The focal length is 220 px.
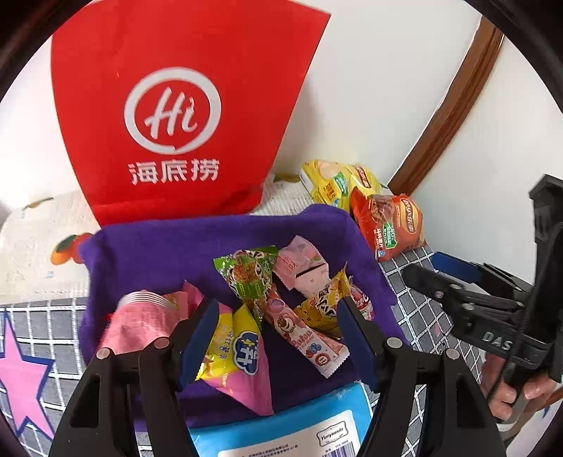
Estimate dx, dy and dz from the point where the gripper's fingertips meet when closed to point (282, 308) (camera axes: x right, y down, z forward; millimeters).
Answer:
(4, 30, 80)

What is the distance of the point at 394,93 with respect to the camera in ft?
1.010

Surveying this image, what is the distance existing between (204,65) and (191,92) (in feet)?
0.082

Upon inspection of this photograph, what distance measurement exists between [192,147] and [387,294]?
0.902 ft

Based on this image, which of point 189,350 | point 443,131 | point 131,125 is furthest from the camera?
point 443,131

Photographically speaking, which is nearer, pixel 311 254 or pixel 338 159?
pixel 311 254

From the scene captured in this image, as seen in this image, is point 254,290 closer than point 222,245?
Yes

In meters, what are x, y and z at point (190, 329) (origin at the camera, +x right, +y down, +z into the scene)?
(-0.037, 0.036, 0.081)

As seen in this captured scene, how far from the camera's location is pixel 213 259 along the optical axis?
24.0cm

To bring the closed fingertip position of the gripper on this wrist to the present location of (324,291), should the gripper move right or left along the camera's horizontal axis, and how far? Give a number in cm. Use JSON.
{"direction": "right", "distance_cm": 4.6}

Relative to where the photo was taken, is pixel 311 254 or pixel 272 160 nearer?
pixel 272 160

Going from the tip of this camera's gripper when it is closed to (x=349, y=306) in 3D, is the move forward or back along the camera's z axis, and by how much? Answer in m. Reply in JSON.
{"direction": "back", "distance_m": 0.030}

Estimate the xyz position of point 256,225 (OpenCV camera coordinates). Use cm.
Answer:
(-2.6, -2.3, 26.0)

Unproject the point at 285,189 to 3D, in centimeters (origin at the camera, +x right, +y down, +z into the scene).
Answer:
(1.3, -9.4, 36.7)

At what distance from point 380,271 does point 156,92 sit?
0.314 metres

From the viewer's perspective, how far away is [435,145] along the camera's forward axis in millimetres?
422

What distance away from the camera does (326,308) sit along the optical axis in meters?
0.192

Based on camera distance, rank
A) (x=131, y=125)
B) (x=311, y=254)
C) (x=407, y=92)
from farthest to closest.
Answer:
1. (x=407, y=92)
2. (x=311, y=254)
3. (x=131, y=125)

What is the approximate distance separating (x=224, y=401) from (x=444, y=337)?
36.9 cm

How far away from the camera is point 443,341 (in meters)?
0.268

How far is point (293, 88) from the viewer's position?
0.156 m

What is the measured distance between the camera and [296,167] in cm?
40.4

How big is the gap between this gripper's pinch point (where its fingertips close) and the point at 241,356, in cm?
5.2

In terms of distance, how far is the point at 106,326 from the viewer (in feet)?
0.481

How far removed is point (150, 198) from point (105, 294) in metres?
0.116

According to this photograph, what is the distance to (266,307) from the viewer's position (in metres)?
0.210

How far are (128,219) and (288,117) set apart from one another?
0.214 m
